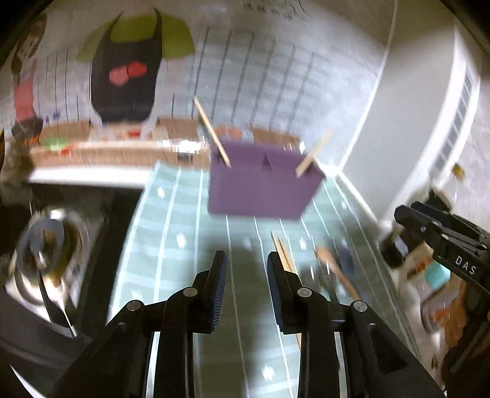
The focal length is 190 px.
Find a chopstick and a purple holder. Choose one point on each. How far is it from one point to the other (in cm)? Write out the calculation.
Chopstick: pixel (211, 132), depth ≈ 29.3 cm
Purple holder: pixel (261, 184), depth ≈ 27.9 cm
Difference in the image plane ≈ 12.1 cm
Depth difference = 29.3 − 27.9 = 1.4 cm
Total distance = √(difference in the image plane² + depth difference²) = √(12.1² + 1.4²) = 12.2 cm
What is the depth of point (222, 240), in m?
0.285
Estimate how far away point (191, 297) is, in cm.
7.3
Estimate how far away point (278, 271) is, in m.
0.098
